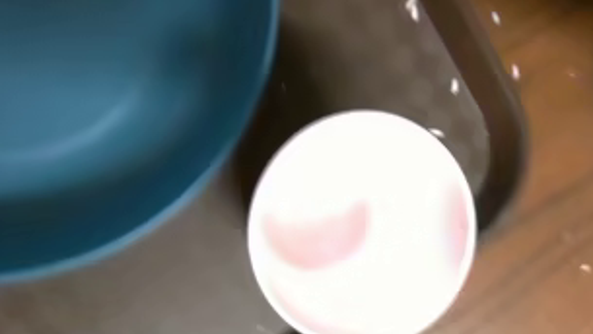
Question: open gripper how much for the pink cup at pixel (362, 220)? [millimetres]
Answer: Around 78 millimeters

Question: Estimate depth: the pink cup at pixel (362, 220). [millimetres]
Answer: Around 236 millimeters

